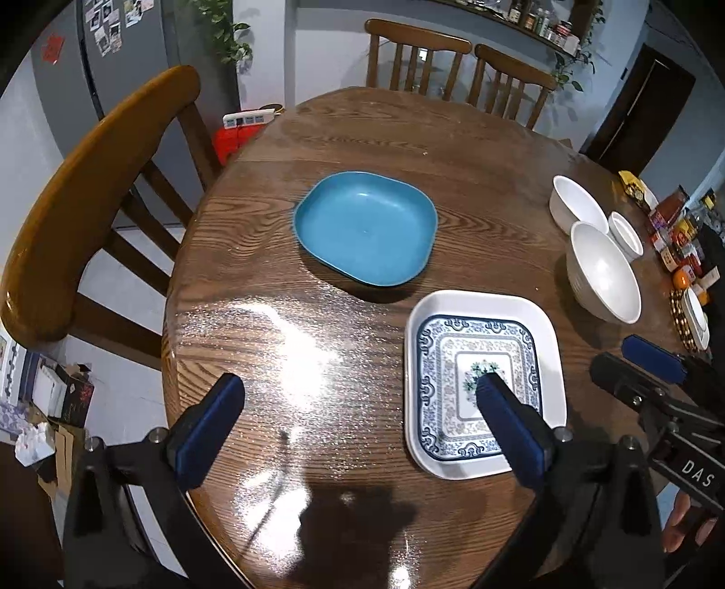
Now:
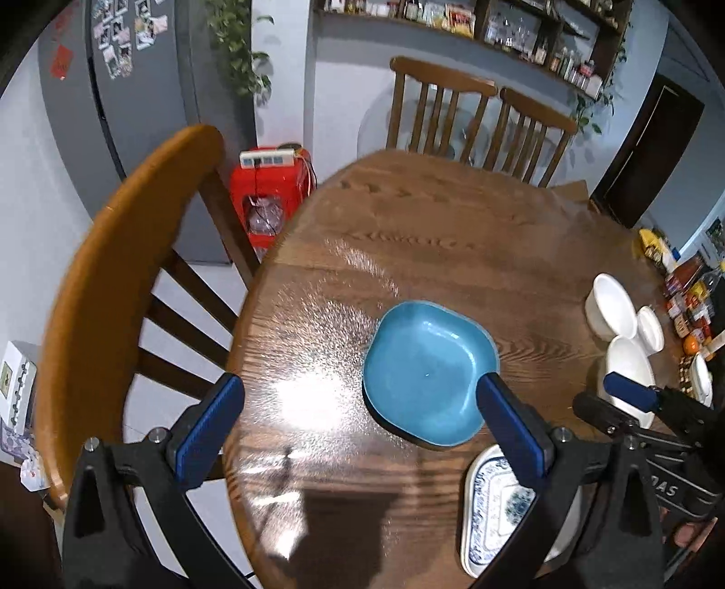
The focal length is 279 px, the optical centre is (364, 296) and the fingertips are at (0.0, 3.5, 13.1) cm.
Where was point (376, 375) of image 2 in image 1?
[310, 226]
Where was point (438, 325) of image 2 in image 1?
[377, 191]
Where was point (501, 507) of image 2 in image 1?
[458, 379]
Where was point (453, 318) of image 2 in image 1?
[391, 183]
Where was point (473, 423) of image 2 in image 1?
[412, 270]
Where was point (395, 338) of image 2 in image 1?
[331, 199]
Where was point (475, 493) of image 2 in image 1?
[421, 353]
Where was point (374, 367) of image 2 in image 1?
[308, 220]
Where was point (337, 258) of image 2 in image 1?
[293, 154]
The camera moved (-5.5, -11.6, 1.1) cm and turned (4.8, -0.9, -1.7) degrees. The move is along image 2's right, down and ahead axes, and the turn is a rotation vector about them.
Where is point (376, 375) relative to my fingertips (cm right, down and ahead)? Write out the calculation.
Match in image 1: (310, 226)
Lens distortion: small
With the camera's turn undone = (310, 226) rotated by (-4.8, 0.9, 1.7) degrees = (317, 249)
Disparity in y = 249 - 375 = -126 px
Pixels from centre = 249 - 296 = -47 px
Depth = (focal length * move down - pixels from centre * move ahead) / disparity = (279 * (-11.6) - (-47) * 1.1) / (-126) = (-3236.4 - (-51.7)) / (-126) = -3184.7 / (-126) = 25.3 cm
Right of the camera ~ 1.2 cm
Down from the camera ~ 7.4 cm
Offset = (right, down, depth) - fingertips = (1.2, 7.4, 25.3) - (0.0, 3.5, 13.1) = (1.2, 3.9, 12.2) cm
Is that point where the fingertips would close? no
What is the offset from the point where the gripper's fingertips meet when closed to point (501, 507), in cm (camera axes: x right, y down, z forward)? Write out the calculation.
Match in image 1: (458, 379)
Lens distortion: too large to triangulate
Depth ~ 18.3 cm
Right of the camera ~ 13.0 cm
Down from the camera ~ 20.1 cm
Offset = (right, down, depth) - fingertips = (13.0, 20.1, 18.3) - (0.0, 3.5, 13.1) = (13.0, 16.6, 5.2) cm
Is that point where the fingertips would close? no
